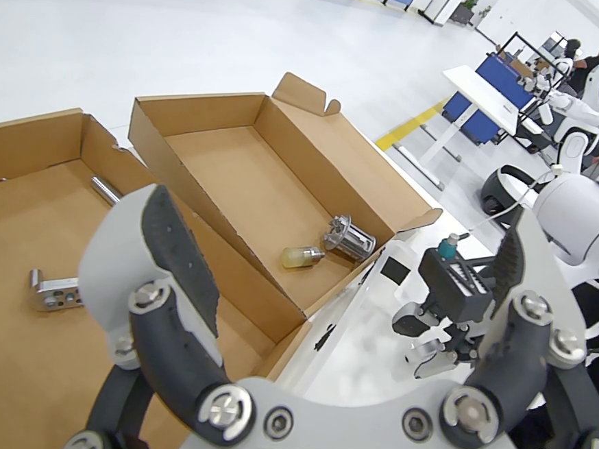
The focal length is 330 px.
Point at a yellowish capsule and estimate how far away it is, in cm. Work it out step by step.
Position in the image: (300, 258)
Opposite edges: (280, 258), (323, 257)
Size in pixels = sqrt((323 - 280)^2 + (258 - 257)^2) = 43 px
Real size: about 5.6 cm
Distance from the camera = focal length * real size / size in pixels = 330 * 5.6 / 43 = 43.0 cm
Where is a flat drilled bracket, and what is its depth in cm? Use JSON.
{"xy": [53, 293], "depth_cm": 24.7}
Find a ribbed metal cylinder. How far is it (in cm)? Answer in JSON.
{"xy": [349, 238], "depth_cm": 45.2}
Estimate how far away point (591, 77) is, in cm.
206.8
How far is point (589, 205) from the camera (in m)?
0.32
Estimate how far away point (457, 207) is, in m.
2.34
